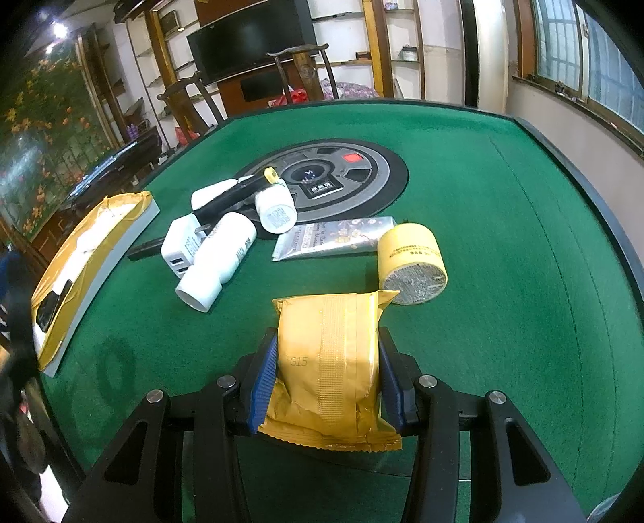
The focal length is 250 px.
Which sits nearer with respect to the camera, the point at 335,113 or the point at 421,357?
the point at 421,357

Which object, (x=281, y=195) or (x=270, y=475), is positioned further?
(x=281, y=195)

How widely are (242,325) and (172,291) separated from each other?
0.09 m

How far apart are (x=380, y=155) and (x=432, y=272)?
228 millimetres

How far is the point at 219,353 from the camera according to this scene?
0.15m

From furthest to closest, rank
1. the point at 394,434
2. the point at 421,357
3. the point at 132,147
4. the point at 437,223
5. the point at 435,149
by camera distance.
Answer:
1. the point at 132,147
2. the point at 435,149
3. the point at 437,223
4. the point at 421,357
5. the point at 394,434

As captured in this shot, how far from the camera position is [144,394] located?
0.446ft

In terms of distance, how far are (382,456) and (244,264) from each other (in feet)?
0.58

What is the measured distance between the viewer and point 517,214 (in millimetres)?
192

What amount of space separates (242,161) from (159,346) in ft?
1.02

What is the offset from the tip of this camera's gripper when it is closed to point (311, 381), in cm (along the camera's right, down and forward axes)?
(-0.5, 0.9, -3.2)

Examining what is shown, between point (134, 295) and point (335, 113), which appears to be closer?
point (134, 295)

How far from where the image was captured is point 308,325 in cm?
10.6

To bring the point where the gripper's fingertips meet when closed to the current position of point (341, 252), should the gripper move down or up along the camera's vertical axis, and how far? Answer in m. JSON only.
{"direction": "up", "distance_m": 0.052}

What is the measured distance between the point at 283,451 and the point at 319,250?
0.464 feet

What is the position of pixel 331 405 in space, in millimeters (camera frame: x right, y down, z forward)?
(4, 55, 93)

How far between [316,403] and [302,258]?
123 millimetres

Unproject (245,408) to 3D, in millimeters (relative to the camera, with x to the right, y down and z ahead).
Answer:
(-24, 42, 67)

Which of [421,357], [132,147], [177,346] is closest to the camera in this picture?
[421,357]

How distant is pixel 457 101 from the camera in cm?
124.8

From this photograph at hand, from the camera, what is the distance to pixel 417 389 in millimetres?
72

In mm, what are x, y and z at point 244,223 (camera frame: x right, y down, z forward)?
(-63, -40, 192)

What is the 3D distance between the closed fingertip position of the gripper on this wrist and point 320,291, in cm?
5.1

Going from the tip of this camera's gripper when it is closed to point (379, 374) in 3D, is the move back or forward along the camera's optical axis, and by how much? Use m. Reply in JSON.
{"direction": "back", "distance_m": 0.034}

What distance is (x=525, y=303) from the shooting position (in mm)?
135

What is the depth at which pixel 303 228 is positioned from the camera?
0.21m

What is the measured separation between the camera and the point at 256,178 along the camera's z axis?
8.01 inches
